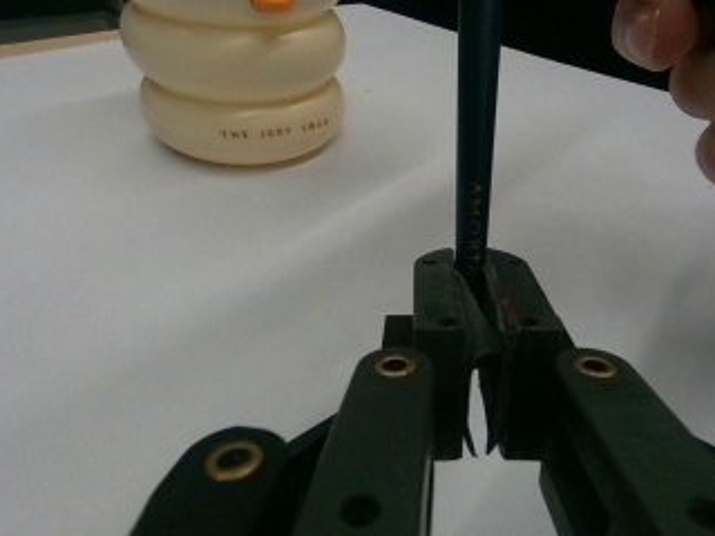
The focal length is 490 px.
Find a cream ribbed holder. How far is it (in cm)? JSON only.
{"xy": [237, 59], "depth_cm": 20.2}
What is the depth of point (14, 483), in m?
0.12
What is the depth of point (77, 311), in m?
0.16
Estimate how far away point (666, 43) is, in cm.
12.0
